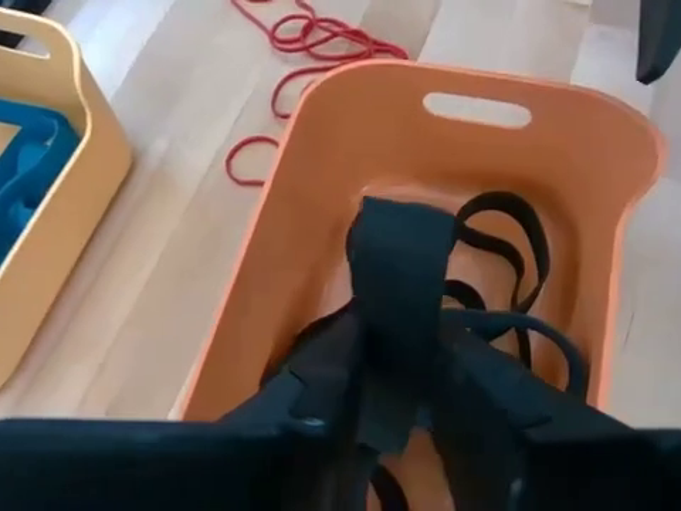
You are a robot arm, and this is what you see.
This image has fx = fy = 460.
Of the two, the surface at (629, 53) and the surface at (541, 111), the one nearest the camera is the surface at (541, 111).
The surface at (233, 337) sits 6.6 inches from the camera.
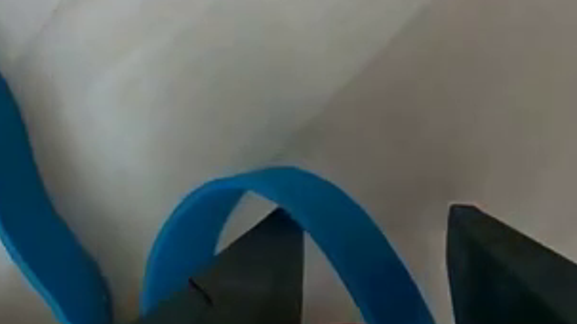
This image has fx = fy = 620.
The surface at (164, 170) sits 4.8 inches from the camera.
